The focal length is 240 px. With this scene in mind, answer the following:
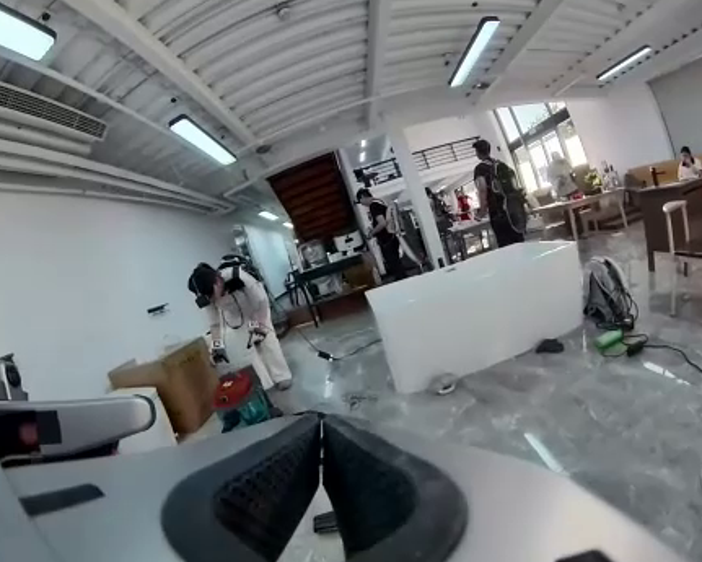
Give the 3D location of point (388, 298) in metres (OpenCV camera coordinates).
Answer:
(0.232, 0.110, 1.522)

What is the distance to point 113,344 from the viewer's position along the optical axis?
5.517 ft

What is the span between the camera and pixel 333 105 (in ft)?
9.799

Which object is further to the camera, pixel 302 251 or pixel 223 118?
pixel 302 251

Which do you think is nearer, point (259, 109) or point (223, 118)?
point (223, 118)

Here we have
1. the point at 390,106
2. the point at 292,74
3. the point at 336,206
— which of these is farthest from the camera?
the point at 336,206

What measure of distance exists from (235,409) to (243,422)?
0.094 meters

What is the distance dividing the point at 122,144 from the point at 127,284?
5.158 feet

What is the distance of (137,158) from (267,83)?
180.4 cm

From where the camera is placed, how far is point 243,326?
170.8 cm

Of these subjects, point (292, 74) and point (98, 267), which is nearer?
point (98, 267)

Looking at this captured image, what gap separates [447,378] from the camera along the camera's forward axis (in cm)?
132.7

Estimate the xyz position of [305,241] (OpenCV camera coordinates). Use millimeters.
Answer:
(-928, -812, 4988)

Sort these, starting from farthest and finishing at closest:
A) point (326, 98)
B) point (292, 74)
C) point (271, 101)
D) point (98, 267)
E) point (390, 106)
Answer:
point (390, 106) > point (326, 98) > point (271, 101) > point (292, 74) > point (98, 267)

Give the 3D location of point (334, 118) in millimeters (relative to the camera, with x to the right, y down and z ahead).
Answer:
(-195, -2480, 3397)

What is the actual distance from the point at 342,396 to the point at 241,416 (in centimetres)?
69.9

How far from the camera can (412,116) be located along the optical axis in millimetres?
3693

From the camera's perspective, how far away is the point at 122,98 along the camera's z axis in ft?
4.361

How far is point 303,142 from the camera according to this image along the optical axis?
370.2 centimetres

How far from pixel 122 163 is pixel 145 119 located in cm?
107.7

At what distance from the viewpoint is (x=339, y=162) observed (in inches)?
161.74

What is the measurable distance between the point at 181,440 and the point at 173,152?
10.600ft

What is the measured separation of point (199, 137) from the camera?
199.2 cm
